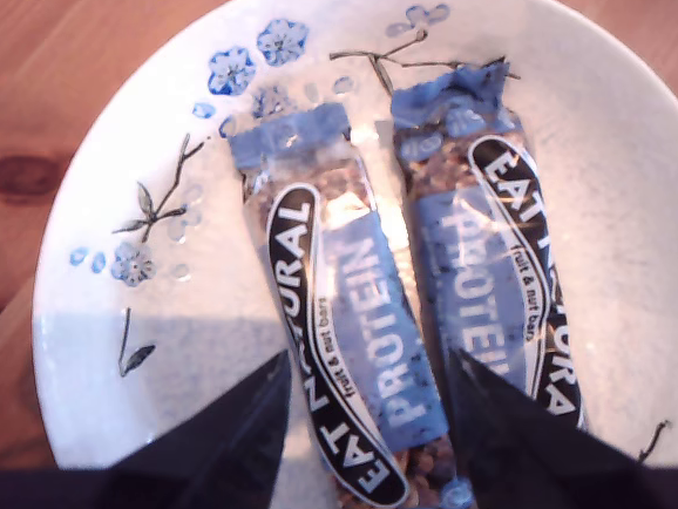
- Estimate the camera's range to the spot at <672, 394>. Measure in millimeters.
- 157 mm
- Let me check the distance from the spot at <381, 343> to the spot at <672, 394>. Measure in millimeters.
- 90 mm
- Give me the depth of the spot at <381, 343>. Measure in millimeters.
- 148 mm
- what's the real distance the spot at <557, 303> to the spot at <211, 384>
Measure in millimeters.
- 106 mm
- How far are the spot at <592, 31> and the spot at <178, 164> from each other, in millimeters?
- 125 mm
- i need the depth for the spot at <178, 164>
Measure in millimeters.
- 161 mm
- In this photo, does the spot at <384, 235> lie less than 90 mm from the point the shot was taken from?
- no
